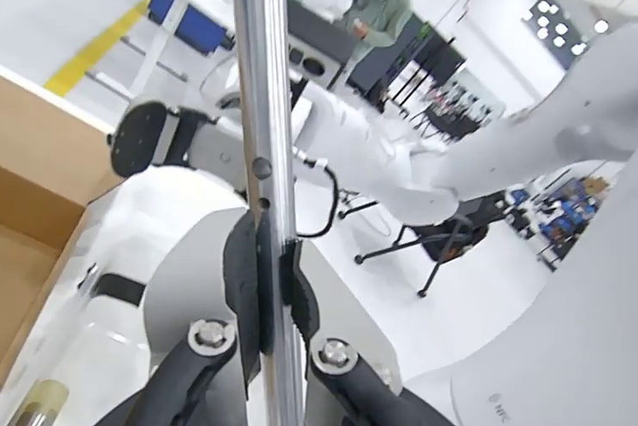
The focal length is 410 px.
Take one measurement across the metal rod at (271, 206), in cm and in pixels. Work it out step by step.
Real size ≈ 1.3 cm
Opposite edges: (250, 208), (293, 205)
Size in the image = √((293 − 250)² + (208 − 205)²) = 43 px
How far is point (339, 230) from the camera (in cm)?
268.8
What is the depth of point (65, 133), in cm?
57.5
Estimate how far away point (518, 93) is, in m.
6.052
